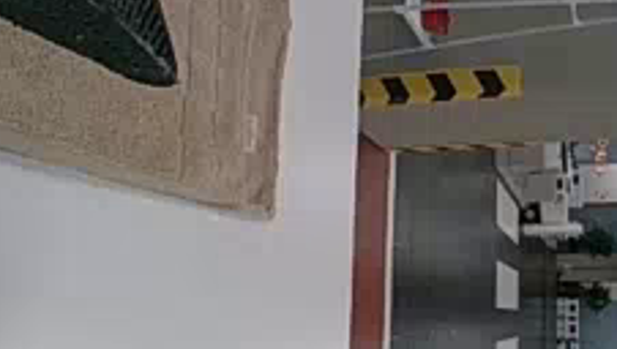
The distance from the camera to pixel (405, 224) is 3.5 m.
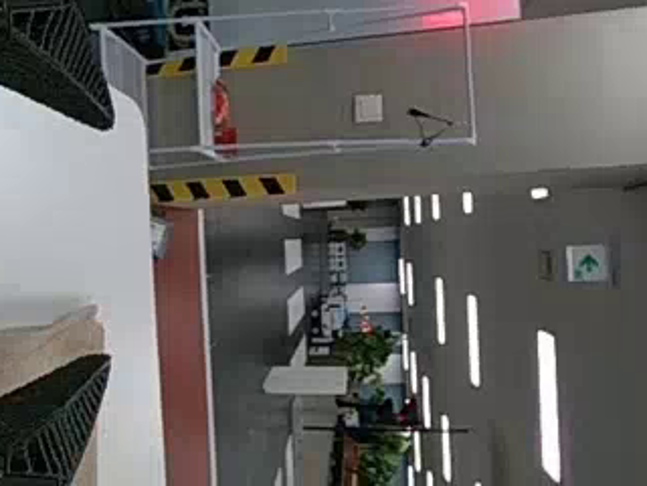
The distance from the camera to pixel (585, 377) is 3.3 m.
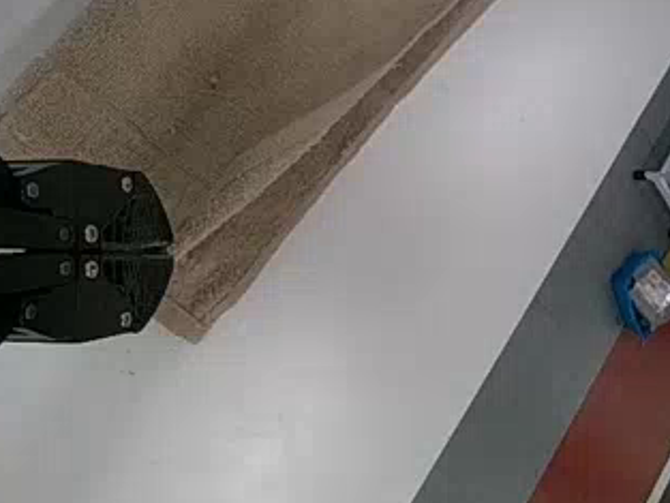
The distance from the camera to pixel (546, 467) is 1.8 m.
